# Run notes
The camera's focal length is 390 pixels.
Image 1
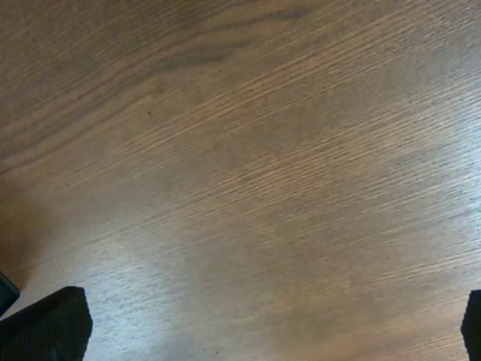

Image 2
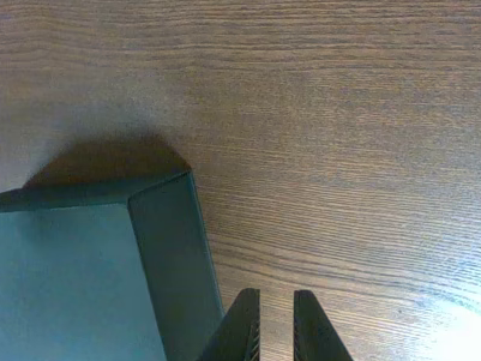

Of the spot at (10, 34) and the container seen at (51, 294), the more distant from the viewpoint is the spot at (10, 34).
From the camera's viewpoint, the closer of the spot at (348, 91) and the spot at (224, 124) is the spot at (348, 91).
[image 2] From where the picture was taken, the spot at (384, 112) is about 254 millimeters away.
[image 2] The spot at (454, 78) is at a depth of 232 millimeters.
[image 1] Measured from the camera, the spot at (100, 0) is 221 millimeters away.
